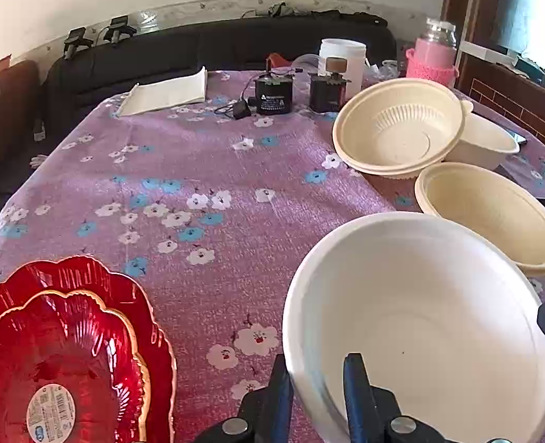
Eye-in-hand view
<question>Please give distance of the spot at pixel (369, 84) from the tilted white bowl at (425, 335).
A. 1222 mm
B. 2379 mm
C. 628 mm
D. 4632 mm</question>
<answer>C</answer>
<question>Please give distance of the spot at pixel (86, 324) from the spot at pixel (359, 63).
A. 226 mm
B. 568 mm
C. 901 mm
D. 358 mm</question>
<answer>B</answer>
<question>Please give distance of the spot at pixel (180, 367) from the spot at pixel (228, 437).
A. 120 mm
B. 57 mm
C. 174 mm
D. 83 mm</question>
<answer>A</answer>
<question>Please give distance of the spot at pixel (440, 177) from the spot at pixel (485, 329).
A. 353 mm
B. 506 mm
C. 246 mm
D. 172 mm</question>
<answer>D</answer>
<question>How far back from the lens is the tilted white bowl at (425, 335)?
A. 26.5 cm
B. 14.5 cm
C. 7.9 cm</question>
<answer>B</answer>
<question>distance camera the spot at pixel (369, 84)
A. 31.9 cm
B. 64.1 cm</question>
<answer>B</answer>
